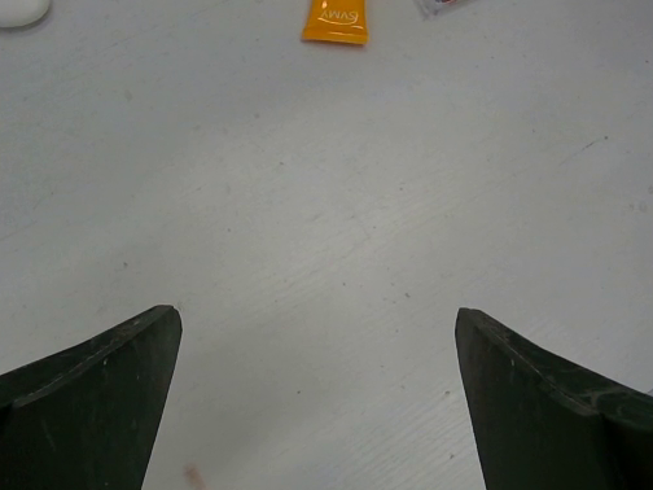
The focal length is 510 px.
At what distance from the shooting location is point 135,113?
35.1 cm

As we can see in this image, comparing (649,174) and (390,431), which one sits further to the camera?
(649,174)

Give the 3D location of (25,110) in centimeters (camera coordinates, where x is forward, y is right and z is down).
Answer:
(34.9, -20.5, -9.1)

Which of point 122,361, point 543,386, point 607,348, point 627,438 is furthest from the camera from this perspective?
point 607,348

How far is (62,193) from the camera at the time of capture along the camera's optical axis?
33.6 centimetres

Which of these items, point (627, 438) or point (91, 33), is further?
point (91, 33)

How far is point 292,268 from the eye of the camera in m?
0.330

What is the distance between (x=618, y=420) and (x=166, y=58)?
36.6cm

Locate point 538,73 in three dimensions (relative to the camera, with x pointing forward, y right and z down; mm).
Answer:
(369, 154, -124)

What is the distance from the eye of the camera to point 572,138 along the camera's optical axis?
358mm

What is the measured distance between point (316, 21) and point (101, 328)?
0.252m

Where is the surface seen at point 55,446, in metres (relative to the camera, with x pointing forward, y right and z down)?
(0.085, -0.046, 0.034)

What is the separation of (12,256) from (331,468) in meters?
0.242

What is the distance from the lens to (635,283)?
1.099ft

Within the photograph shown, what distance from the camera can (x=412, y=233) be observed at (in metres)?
0.338

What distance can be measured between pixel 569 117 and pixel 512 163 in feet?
0.189

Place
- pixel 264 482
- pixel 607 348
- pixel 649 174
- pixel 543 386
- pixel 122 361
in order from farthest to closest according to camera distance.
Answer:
pixel 649 174 > pixel 607 348 > pixel 264 482 > pixel 122 361 > pixel 543 386

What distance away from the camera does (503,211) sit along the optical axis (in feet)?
1.127

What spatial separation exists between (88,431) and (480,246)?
11.21 inches

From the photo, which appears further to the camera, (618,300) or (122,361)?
(618,300)

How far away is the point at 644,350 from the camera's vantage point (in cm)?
32.5

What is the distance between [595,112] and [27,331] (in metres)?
0.411

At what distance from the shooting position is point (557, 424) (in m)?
0.081
